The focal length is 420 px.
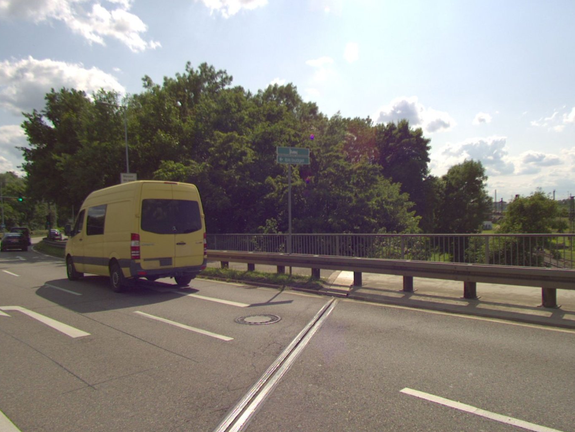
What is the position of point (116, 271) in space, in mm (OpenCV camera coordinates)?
(-4097, 1283, 10101)

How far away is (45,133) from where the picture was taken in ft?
119

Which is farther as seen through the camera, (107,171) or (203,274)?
(107,171)

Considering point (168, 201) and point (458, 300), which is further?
point (168, 201)

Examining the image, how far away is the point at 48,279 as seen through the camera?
1442 centimetres

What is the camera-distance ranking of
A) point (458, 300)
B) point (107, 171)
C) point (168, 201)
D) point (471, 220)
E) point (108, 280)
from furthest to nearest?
point (471, 220), point (107, 171), point (108, 280), point (168, 201), point (458, 300)

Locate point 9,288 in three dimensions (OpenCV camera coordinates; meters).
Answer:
(-7.91, 2.00, 12.07)

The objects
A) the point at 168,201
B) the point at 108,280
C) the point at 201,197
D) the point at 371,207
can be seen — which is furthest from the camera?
the point at 371,207

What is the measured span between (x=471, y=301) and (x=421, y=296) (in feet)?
3.42

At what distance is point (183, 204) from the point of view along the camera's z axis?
978 centimetres

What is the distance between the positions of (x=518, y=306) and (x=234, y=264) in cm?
781

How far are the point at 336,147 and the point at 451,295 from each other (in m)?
17.0

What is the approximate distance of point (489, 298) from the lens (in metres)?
7.75

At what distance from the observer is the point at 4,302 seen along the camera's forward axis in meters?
9.48

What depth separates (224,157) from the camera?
2192cm

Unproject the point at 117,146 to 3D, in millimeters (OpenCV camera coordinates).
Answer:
(-12318, -4901, 30781)

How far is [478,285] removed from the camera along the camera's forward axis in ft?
25.2

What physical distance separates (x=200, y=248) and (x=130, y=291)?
1.79 m

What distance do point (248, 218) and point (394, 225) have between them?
13335 millimetres

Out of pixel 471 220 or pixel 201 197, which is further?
pixel 471 220

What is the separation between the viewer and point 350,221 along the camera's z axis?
18.3 metres

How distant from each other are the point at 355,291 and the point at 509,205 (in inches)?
1327

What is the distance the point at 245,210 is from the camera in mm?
22119
